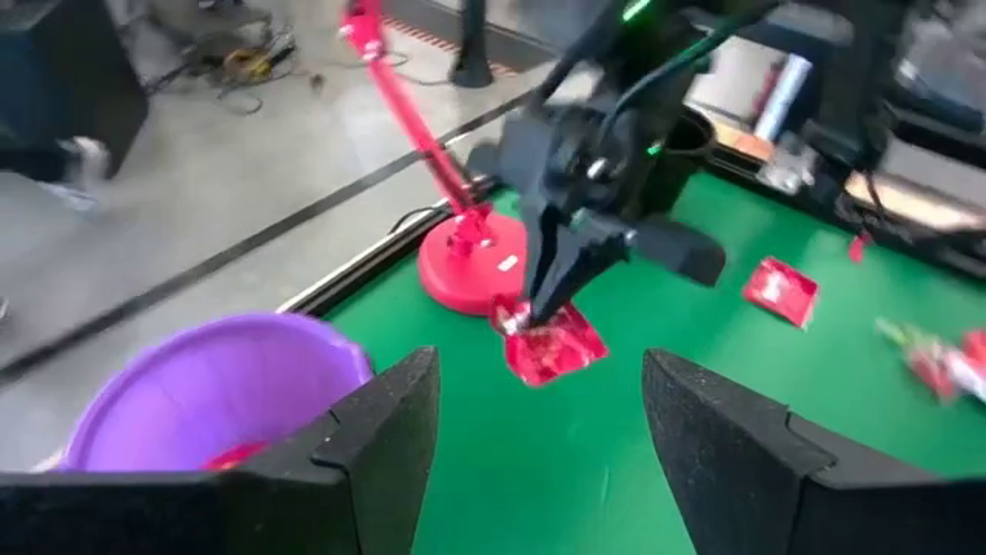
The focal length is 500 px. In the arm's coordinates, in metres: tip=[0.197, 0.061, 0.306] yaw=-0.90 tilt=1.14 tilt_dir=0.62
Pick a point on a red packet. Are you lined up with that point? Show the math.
Red packet: at (552, 349)
Where the gripper would land, going straight down: below the image
Gap right in the image: about 0.045 m
Gap up in the image: about 0.139 m
Image right, in the arm's axes = (cos(yaw), sin(yaw)) = (cos(-0.90), sin(-0.90)) = (0.622, -0.783)
Image up, in the arm's axes = (-sin(yaw), cos(yaw)) = (0.783, 0.622)
Move = gap right * image right + gap up * image up = 0.045 * (0.622, -0.783) + 0.139 * (0.783, 0.622) = (0.137, 0.051) m
Goal = tip + move = (0.197, 0.061) + (0.137, 0.051) = (0.334, 0.112) m
Length of the move = sqrt(0.137^2 + 0.051^2) = 0.146 m
Lined up (within 0.02 m)? 0.146 >= 0.02, so no
